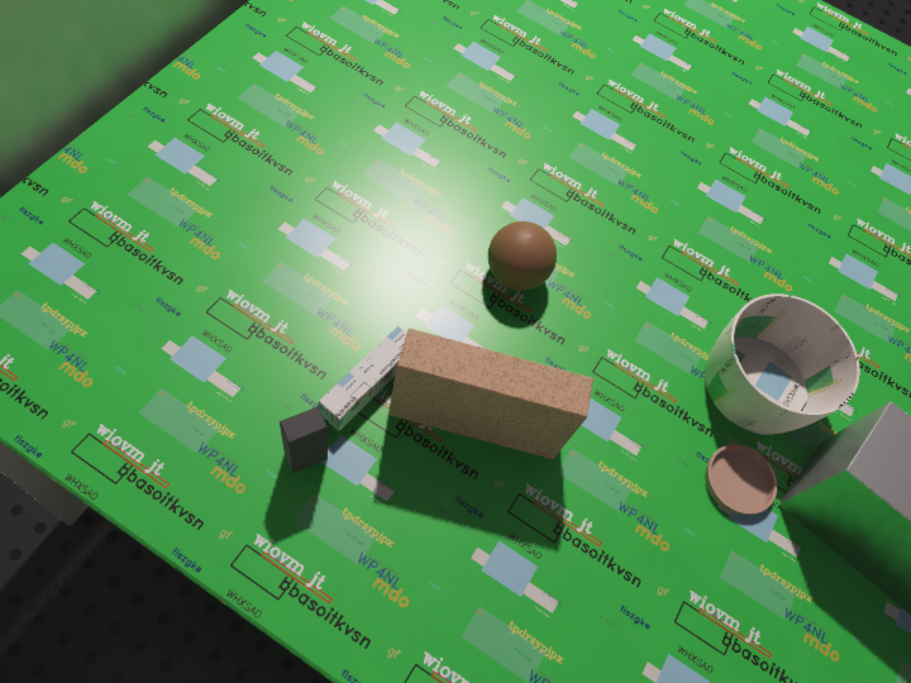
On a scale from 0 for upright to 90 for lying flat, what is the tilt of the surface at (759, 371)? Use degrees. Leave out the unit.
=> 90
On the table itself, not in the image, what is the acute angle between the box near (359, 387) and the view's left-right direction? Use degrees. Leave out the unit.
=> 50
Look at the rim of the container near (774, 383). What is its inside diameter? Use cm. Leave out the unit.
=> 12
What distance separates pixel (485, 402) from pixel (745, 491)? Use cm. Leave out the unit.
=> 27
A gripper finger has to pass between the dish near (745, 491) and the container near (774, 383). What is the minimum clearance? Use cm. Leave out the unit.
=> 2
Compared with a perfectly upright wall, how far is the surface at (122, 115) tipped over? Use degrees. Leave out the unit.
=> 90
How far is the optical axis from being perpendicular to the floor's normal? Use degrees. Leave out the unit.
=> 62
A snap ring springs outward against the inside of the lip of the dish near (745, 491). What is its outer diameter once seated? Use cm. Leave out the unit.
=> 6
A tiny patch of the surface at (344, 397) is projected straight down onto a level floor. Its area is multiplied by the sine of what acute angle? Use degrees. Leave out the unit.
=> 90
